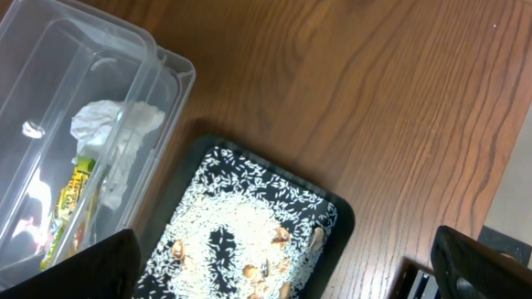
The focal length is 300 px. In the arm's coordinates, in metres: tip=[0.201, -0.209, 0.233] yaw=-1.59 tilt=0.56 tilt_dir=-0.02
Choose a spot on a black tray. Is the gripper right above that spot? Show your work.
Black tray: at (313, 289)
Going straight down, the gripper lands at: (280, 205)
Error right in the picture: about 0.038 m
Error up in the picture: about -0.089 m
Picture right, in the arm's axes = (cos(yaw), sin(yaw)) = (cos(-1.59), sin(-1.59)) = (-0.019, -1.000)
Picture up, in the arm's axes = (-sin(yaw), cos(yaw)) = (1.000, -0.019)
Move = error right * picture right + error up * picture up = 0.038 * (-0.019, -1.000) + (-0.089) * (1.000, -0.019) = (-0.090, -0.036) m
Target = tip + move = (0.201, -0.209) + (-0.090, -0.036) = (0.111, -0.245) m
Distance to move = sqrt((-0.090)^2 + (-0.036)^2) = 0.097 m
Lined up (within 0.02 m)? 0.097 >= 0.02, so no
